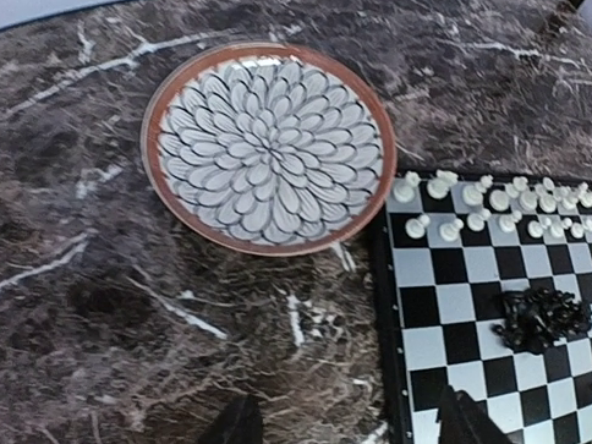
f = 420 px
remaining TCP advance to the white chessmen at (404,192) = 25 cm.
fingers to the patterned plate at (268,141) forward along the tool axis = 28 cm.
the black chessman at (542,314) from gripper fingertips = 28 cm.
the patterned plate left/right of gripper = Left.
